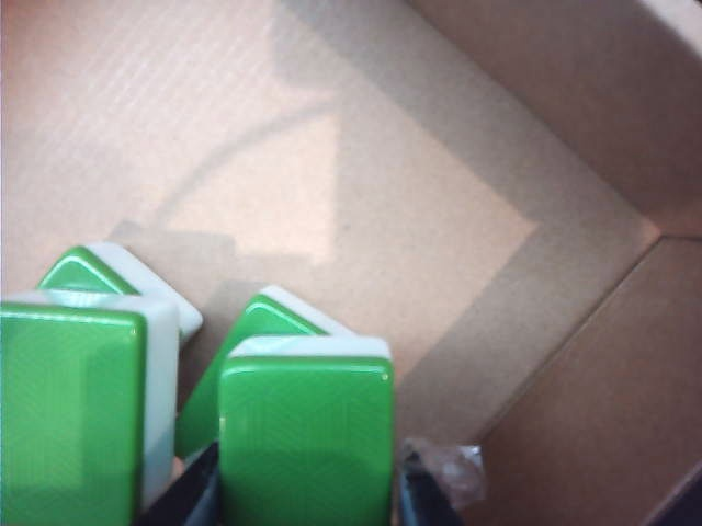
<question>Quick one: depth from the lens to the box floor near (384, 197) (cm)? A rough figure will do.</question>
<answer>13 cm or so.</answer>
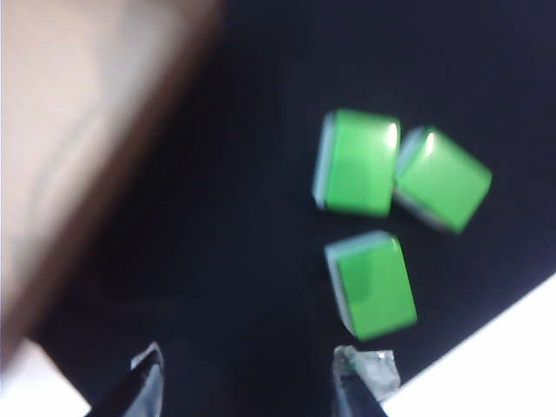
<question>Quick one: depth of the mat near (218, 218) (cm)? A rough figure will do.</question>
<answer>19 cm or so.</answer>
